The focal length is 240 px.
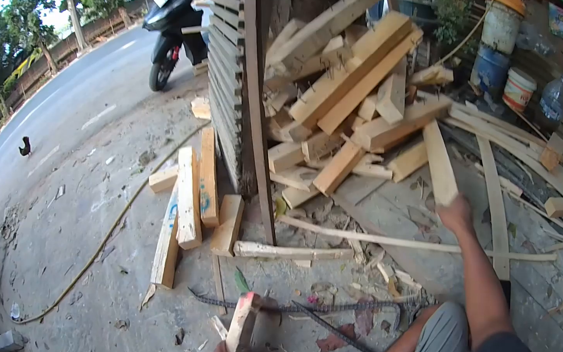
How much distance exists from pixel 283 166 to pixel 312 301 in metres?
0.477

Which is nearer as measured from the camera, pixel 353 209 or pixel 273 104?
pixel 273 104

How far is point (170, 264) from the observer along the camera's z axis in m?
0.774

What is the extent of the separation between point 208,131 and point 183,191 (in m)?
0.347

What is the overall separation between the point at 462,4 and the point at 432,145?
5.065ft

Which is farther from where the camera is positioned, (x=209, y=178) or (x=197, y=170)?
(x=197, y=170)

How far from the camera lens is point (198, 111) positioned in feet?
4.652

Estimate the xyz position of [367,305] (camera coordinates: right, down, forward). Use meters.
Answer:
(0.270, 0.419, 0.652)

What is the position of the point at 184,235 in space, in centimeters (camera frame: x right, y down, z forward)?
(-33.8, 20.3, 76.0)

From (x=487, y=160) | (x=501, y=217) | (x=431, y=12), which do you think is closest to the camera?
(x=501, y=217)

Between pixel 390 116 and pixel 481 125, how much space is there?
34.65 inches

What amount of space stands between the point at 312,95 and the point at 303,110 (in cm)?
5.5

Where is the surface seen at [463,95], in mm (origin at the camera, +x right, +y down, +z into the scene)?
(1230, -563, 1207)

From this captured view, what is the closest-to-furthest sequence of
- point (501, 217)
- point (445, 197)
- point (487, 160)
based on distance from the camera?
point (445, 197), point (501, 217), point (487, 160)

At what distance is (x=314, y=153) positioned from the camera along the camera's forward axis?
831mm

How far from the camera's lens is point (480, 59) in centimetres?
119.1

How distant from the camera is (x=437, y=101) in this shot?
0.793 metres

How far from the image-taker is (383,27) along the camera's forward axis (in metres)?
0.587

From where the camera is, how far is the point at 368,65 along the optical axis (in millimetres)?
633

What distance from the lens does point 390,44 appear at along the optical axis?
599mm

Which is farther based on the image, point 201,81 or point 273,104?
point 201,81

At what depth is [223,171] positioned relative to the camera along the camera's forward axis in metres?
1.189

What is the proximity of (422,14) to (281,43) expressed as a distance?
1.706m
